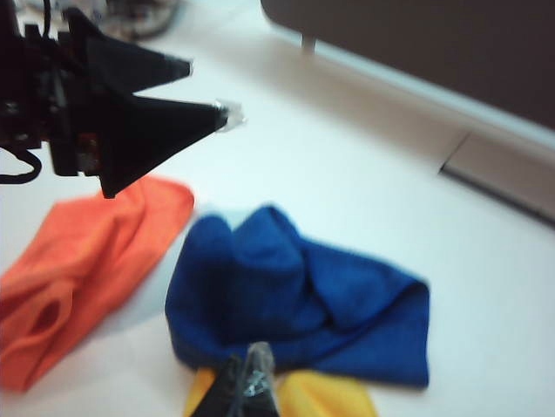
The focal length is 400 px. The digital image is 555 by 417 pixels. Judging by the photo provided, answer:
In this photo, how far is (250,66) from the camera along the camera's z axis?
0.69 meters

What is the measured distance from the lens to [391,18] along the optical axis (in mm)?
562

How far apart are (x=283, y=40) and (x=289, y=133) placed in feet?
0.86

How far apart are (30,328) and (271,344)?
0.21m

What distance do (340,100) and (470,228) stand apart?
0.918ft

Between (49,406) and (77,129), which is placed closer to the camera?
(77,129)

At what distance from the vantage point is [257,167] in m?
0.54

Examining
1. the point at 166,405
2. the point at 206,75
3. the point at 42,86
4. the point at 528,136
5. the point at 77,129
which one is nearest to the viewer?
the point at 77,129

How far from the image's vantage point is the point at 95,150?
189 millimetres

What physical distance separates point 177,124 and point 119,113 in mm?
32

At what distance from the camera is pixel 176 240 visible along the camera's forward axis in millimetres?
466

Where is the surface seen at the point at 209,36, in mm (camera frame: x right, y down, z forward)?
(-130, -331, 765)

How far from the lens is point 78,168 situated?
186 millimetres

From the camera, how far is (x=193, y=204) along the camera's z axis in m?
0.49

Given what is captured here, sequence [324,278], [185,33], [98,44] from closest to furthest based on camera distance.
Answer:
[98,44] < [324,278] < [185,33]

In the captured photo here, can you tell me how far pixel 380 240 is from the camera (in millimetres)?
452

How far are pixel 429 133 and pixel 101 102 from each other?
47.8 cm

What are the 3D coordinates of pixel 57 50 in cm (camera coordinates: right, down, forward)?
(-12.7, -9.1, 23.1)

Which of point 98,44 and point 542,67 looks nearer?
point 98,44

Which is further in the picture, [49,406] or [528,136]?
[528,136]

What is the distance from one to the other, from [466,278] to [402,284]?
82mm

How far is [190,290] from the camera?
0.33 meters

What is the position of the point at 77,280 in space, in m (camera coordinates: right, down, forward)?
(-0.197, 0.071, 0.395)
